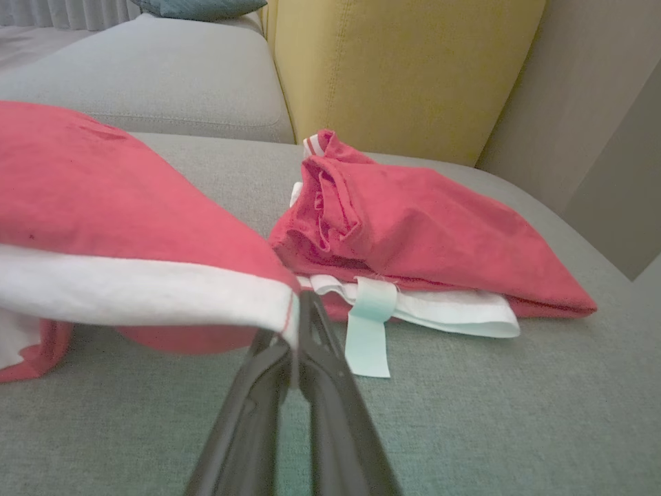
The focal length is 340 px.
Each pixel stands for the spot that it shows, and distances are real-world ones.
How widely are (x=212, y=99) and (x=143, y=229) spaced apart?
55.5 centimetres

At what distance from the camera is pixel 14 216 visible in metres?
0.103

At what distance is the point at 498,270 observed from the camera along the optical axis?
0.228 m

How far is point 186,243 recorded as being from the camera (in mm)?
106

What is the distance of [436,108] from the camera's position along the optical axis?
549 mm

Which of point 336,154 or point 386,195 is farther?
point 336,154

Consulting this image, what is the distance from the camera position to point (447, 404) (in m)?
0.175

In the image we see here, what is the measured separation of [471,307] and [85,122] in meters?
0.252

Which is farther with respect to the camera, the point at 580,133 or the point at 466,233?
the point at 580,133

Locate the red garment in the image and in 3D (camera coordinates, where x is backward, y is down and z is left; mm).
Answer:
(58,179), at (-119, -26, 103)

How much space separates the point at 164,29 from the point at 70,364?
1.216m

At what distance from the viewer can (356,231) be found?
0.190 metres

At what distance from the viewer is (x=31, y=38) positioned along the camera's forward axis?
236.1 cm

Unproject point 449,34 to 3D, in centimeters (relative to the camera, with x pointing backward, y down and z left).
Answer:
(-49.0, -28.4, -15.8)

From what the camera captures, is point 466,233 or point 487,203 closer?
point 466,233

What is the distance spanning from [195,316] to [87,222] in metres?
0.053

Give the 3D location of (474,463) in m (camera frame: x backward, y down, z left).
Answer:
(-0.155, 0.100, -0.067)

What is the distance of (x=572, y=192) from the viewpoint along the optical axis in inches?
19.00
